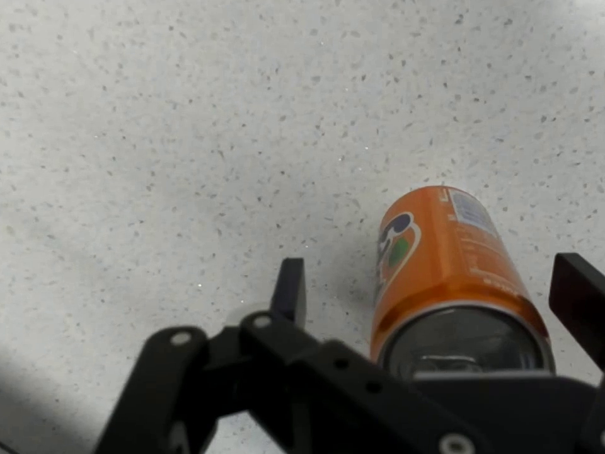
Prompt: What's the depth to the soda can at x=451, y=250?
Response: Depth: 16.2 cm.

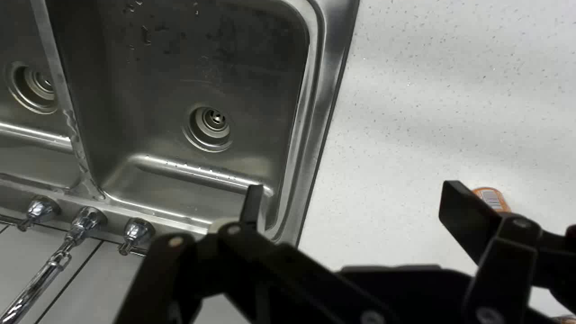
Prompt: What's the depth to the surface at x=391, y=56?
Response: Depth: 41.7 cm.

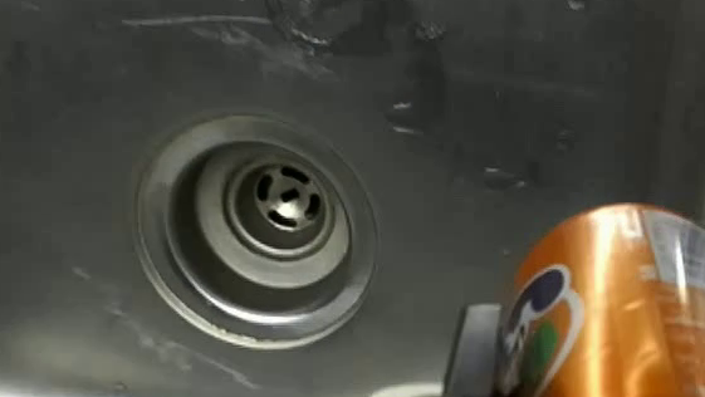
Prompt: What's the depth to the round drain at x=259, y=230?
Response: Depth: 44.2 cm.

